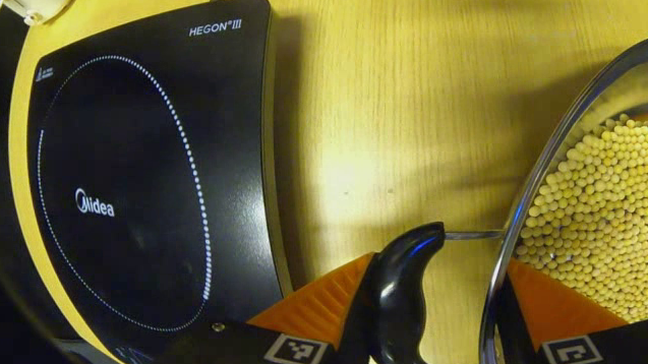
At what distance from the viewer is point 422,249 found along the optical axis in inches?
4.85

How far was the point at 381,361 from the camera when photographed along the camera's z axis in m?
0.117

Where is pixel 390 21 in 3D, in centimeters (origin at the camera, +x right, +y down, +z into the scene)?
(3.3, -10.5, 16.5)

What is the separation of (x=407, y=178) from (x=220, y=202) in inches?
3.79

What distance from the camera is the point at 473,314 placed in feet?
0.546

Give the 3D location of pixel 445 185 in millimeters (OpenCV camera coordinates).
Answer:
(64, 3, 164)

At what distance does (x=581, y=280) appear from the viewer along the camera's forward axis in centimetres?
14.1

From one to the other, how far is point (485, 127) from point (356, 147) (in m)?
0.072

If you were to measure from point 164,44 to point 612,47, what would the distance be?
0.922ft

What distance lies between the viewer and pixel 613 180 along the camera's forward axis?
134 millimetres

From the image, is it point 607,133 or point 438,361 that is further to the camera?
point 438,361

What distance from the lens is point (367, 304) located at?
123mm

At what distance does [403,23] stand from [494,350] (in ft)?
0.639

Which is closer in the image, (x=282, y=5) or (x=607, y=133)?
(x=607, y=133)

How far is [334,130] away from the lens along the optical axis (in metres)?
0.176

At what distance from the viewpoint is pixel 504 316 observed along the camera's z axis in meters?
0.098

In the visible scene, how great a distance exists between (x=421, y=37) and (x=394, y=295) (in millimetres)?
153

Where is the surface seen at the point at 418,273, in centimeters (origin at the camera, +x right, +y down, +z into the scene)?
(3.5, 4.3, 12.3)

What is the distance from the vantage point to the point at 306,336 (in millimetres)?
97

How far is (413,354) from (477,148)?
0.123m
